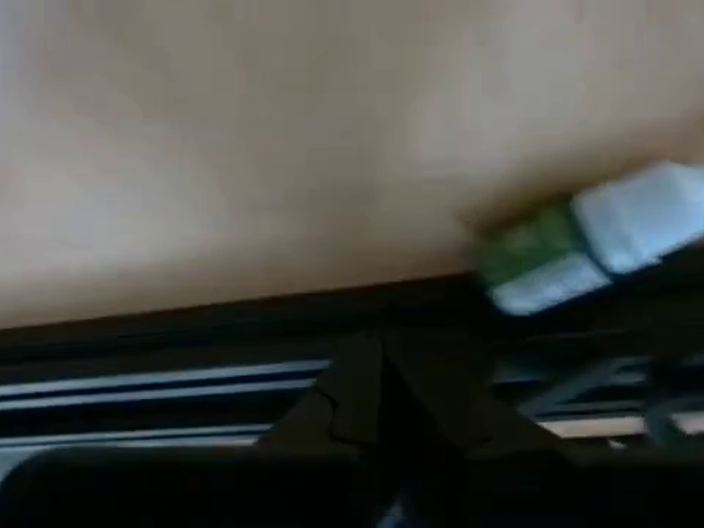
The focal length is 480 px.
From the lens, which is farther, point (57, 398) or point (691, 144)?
point (57, 398)

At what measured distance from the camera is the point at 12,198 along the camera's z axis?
105mm

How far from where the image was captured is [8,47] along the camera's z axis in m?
0.07

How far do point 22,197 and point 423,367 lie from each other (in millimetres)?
96

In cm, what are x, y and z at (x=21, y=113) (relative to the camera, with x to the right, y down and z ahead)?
(-6.2, -2.8, 8.6)

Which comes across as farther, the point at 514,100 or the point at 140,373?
the point at 140,373

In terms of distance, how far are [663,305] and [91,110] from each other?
13.4 centimetres

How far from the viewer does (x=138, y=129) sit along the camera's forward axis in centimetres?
9.0

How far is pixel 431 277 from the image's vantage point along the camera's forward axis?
134 millimetres

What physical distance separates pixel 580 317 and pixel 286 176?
3.15 inches

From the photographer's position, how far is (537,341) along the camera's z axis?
0.393ft

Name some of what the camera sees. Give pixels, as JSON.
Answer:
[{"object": "small white bottle", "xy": [607, 233]}]

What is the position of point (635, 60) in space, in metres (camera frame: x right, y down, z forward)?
(0.048, -0.034, 0.081)

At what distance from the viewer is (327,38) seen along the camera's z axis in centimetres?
7.6

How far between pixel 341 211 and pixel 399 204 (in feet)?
0.04

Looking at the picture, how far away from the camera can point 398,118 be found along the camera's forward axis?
90 millimetres

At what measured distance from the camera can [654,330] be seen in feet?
0.38

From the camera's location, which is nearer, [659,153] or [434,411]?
[434,411]
